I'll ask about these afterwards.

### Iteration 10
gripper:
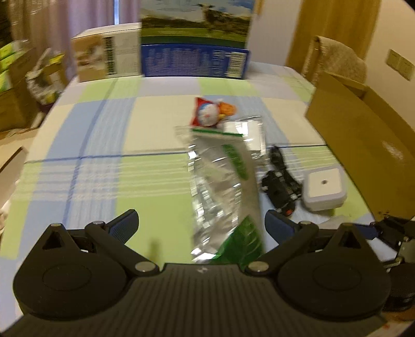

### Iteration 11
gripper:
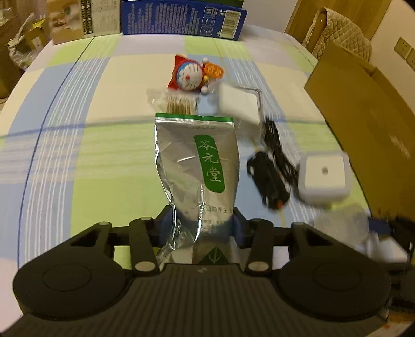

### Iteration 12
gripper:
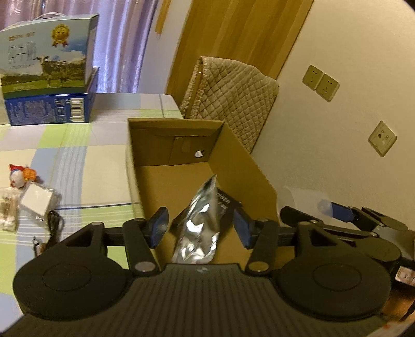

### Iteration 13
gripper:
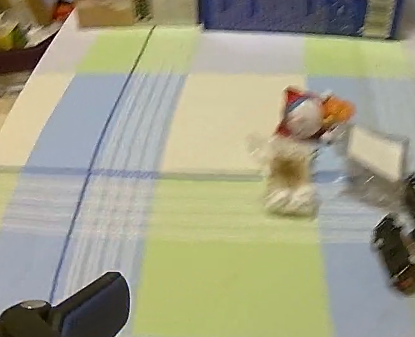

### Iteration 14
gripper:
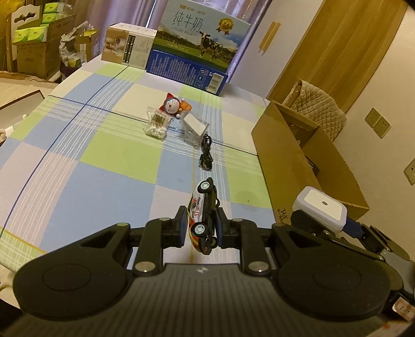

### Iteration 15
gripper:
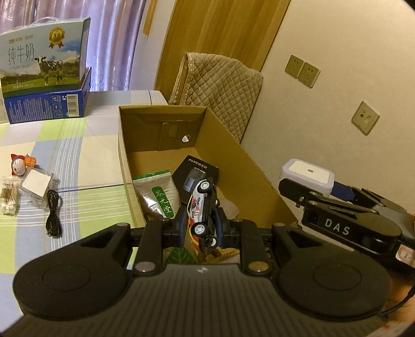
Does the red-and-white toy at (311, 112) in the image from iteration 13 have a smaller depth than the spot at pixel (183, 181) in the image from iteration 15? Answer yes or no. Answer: no
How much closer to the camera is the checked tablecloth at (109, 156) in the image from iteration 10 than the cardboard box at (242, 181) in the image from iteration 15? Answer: 104 mm
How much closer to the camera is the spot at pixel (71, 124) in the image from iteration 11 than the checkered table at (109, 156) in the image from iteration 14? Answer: 125 mm
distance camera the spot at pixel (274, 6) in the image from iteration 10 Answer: approx. 639 mm
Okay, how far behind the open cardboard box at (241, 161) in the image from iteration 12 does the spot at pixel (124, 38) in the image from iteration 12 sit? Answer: approx. 703 mm
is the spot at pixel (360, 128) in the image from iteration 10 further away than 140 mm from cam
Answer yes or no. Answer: yes
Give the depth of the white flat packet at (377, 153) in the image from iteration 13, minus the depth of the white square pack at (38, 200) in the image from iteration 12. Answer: 165 mm
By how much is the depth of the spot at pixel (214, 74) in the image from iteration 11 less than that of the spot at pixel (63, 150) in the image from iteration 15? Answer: 138 mm
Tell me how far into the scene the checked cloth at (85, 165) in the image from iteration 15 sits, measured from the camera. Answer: approx. 387 mm
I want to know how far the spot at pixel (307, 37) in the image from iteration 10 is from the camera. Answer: approx. 577 mm
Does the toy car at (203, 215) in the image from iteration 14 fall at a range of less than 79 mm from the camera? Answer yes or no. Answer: no
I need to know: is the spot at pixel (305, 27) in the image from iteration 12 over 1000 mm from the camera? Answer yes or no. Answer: no
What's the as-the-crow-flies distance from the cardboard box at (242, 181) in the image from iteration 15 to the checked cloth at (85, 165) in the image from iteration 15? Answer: approx. 348 mm
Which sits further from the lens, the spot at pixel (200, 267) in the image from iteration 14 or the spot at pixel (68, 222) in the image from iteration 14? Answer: the spot at pixel (68, 222) in the image from iteration 14
